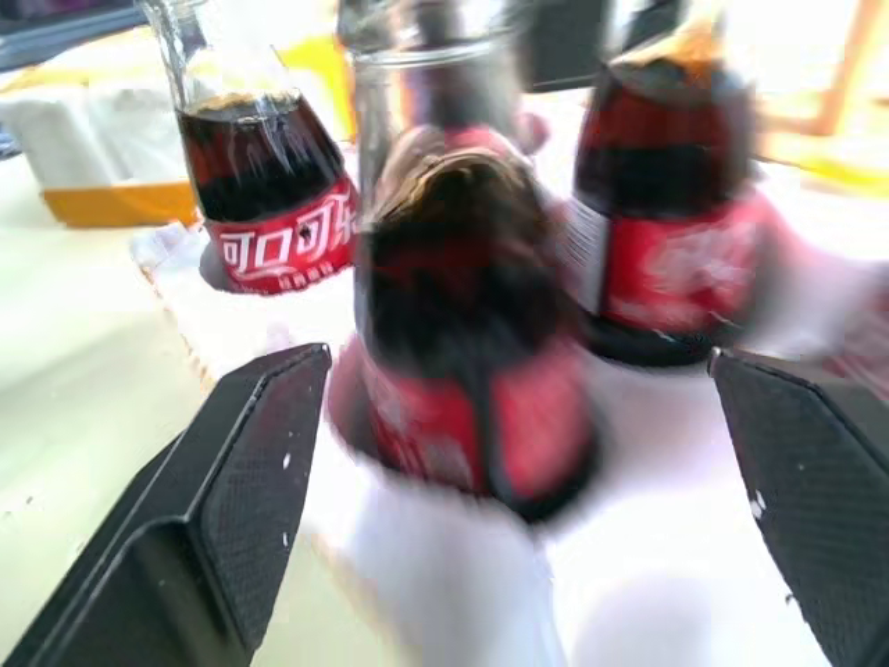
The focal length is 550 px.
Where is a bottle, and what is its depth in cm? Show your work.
Position in the image: (664, 243)
Opposite edges: (576, 178), (756, 189)
Size in the image = √((756 - 576)² + (189 - 178)²) = 180 px
Actual size ≈ 4.5 cm
Distance = focal length · actual size / size in the image = 550 · 4.5 / 180 = 13.8 cm
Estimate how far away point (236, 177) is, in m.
0.160
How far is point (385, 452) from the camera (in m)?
0.122
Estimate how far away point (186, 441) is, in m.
0.065
